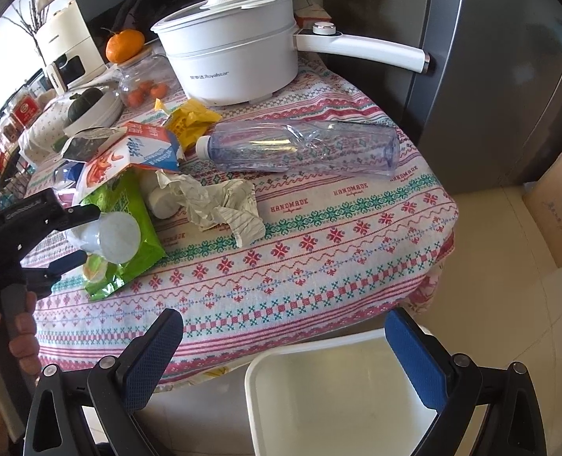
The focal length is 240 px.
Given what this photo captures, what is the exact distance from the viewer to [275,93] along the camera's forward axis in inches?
14.20

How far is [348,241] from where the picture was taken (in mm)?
227

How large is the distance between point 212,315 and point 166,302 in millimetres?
55

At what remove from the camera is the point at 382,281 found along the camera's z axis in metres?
0.20

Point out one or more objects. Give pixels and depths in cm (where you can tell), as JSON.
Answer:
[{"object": "bin", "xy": [343, 404], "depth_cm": 32.7}, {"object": "fridge", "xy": [499, 82]}, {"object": "capped milk bottle", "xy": [114, 235], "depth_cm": 18.5}, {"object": "crumpled paper", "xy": [221, 204], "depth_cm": 24.1}, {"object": "tablecloth", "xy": [323, 239], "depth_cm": 23.2}, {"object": "snack bag", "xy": [147, 241], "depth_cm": 21.1}]

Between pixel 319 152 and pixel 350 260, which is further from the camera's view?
pixel 319 152

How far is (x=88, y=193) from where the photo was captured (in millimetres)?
180

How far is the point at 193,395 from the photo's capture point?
16.56 inches

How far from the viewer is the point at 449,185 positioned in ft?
1.67

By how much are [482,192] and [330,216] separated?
27.14 inches

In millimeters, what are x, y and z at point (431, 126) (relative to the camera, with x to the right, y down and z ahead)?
(256, -179, 330)

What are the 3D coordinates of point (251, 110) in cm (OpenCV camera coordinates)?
(-4.6, -18.7, 34.7)

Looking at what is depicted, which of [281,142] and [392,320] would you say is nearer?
[392,320]

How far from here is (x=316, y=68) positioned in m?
0.41

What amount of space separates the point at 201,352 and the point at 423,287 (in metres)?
0.32

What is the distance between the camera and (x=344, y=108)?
323mm

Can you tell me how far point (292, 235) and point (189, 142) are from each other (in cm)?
20.4

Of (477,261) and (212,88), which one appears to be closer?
(212,88)
